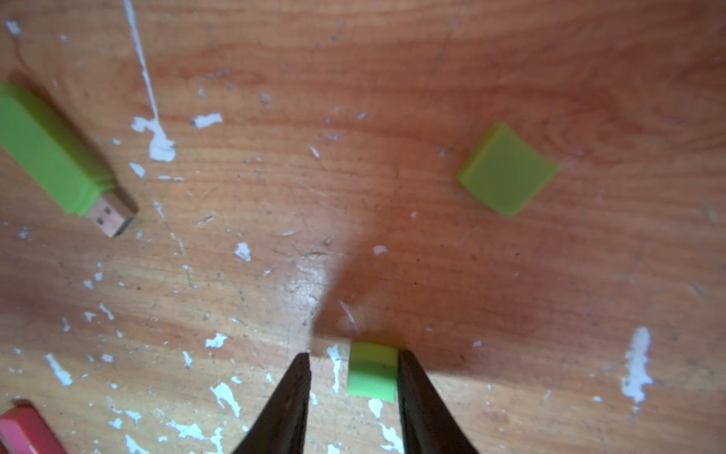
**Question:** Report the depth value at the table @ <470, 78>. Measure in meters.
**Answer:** roughly 0.068 m

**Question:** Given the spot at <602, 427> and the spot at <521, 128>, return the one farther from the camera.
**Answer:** the spot at <602, 427>

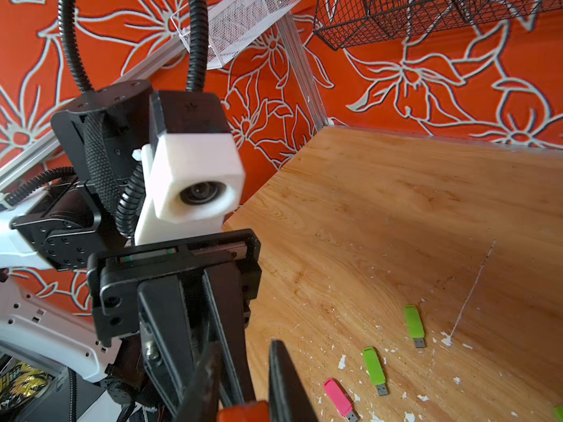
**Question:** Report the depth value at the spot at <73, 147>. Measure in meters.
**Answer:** roughly 0.180 m

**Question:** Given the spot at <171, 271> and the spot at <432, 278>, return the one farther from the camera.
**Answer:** the spot at <432, 278>

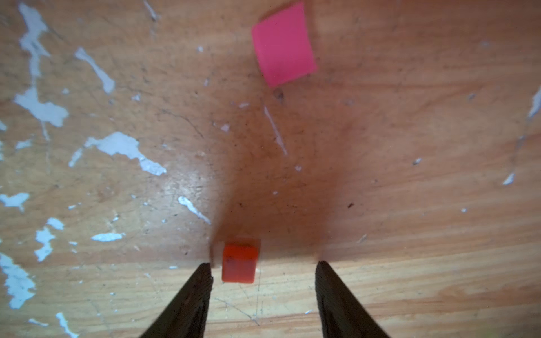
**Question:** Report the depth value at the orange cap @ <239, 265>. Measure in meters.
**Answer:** roughly 0.096 m

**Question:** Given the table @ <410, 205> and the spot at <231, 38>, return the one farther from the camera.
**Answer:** the table @ <410, 205>

